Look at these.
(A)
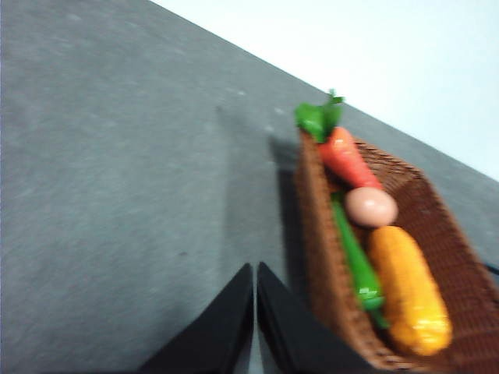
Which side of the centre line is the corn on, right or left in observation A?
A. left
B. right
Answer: B. right
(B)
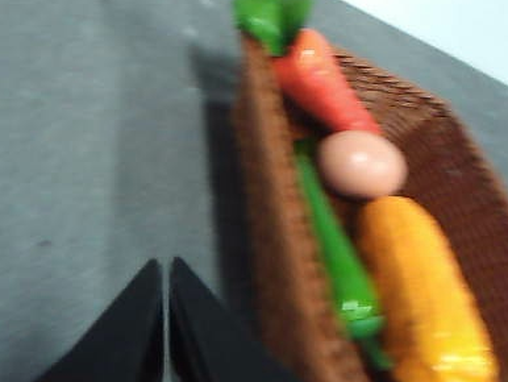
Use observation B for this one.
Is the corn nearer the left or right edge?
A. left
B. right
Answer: B. right
